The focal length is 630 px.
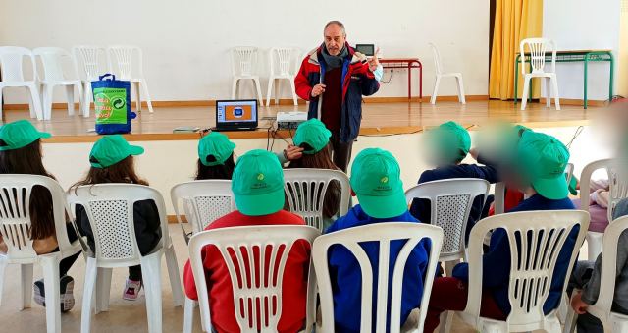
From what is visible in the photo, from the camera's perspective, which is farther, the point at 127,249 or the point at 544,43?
the point at 544,43

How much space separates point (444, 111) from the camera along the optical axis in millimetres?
7230

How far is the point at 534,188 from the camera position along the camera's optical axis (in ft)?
6.62

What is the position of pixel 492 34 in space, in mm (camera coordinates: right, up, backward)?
(2773, 2047, -9820)

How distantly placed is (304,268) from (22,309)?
1.80 metres

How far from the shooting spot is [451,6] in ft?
30.7

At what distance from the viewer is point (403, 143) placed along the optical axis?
5078mm

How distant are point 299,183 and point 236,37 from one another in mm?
6531

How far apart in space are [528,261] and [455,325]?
85 cm

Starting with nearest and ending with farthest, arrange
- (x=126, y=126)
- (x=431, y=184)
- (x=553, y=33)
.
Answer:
1. (x=431, y=184)
2. (x=126, y=126)
3. (x=553, y=33)

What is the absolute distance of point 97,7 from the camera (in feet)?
28.2

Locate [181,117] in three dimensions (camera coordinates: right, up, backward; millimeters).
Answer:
(-1431, 528, -6789)

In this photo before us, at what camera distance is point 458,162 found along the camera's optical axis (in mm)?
2811

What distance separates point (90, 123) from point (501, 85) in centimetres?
593

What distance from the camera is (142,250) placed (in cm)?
263

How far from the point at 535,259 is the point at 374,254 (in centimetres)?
55

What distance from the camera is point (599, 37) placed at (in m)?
7.73

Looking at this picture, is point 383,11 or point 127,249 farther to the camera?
point 383,11

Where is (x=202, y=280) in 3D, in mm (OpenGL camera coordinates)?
(-322, -329, -1825)

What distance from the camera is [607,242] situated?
1837 millimetres

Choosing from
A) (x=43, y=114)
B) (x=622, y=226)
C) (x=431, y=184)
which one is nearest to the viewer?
(x=622, y=226)

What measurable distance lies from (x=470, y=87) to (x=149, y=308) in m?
7.93
